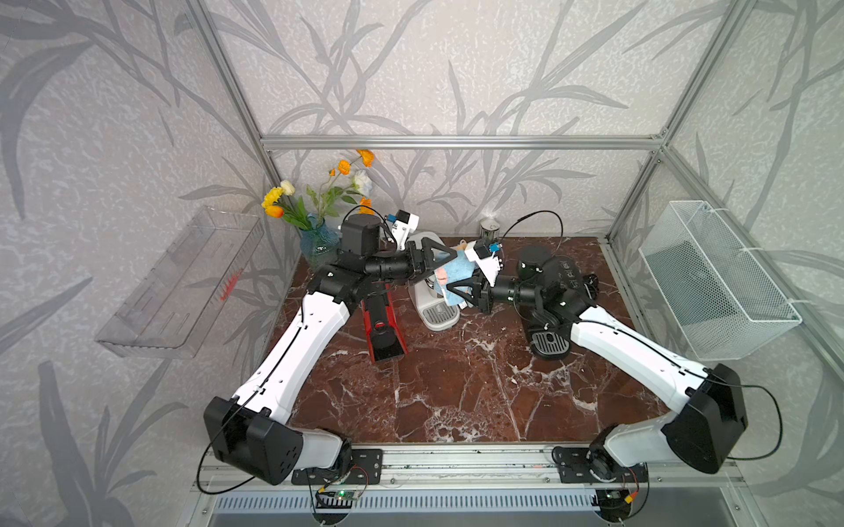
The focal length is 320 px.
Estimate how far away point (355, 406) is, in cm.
84.6
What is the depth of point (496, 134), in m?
0.971
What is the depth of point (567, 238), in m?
1.237
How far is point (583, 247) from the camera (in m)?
1.206
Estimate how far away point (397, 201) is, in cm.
115.7
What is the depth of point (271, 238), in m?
1.066
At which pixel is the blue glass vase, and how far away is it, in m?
(315, 242), 1.051 m
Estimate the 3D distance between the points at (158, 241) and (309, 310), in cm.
42.1
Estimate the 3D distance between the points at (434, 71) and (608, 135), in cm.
54.6
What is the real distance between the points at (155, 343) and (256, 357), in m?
0.350
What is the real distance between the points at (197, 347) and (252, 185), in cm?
54.7
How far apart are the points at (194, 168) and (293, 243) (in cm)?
49.0
